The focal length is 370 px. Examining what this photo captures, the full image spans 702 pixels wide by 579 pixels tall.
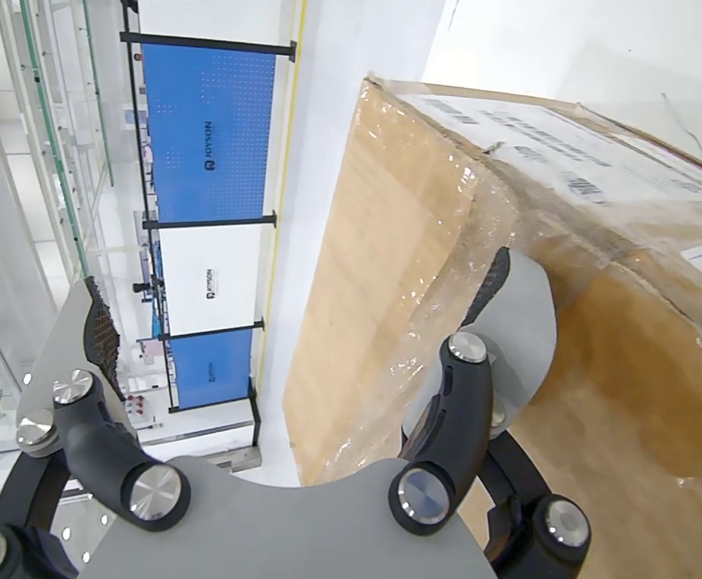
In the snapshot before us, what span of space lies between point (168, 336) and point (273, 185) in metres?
1.973

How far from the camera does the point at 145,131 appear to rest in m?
2.405

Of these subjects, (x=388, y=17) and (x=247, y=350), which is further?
(x=247, y=350)

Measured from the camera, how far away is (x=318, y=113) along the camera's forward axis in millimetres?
2274

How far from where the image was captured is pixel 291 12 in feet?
7.507

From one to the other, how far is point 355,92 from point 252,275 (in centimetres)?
228.1

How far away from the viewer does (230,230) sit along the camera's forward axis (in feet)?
10.427

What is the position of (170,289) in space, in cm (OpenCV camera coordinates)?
(-174.0, 3.4, 333.0)

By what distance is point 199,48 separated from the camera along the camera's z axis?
2.181 metres

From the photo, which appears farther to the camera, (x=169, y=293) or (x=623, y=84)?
(x=169, y=293)

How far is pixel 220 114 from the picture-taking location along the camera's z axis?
250.9cm

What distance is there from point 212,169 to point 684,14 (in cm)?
299.7

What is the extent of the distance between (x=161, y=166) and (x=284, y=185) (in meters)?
0.992

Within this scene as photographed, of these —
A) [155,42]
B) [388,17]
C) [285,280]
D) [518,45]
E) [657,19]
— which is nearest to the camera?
[657,19]

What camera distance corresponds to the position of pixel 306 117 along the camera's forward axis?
97.87 inches

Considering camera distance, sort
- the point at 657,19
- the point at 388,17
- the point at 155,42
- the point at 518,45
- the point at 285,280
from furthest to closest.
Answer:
the point at 285,280
the point at 155,42
the point at 388,17
the point at 518,45
the point at 657,19

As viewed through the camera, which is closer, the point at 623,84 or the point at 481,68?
the point at 623,84

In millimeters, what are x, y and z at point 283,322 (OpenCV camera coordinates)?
(-649, 322, 3327)

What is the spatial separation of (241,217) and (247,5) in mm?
1636

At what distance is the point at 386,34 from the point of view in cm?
151.8

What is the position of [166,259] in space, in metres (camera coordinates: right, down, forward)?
(-1.678, -0.237, 3.103)

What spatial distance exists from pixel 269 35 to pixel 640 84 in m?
2.778

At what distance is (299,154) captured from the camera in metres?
2.681
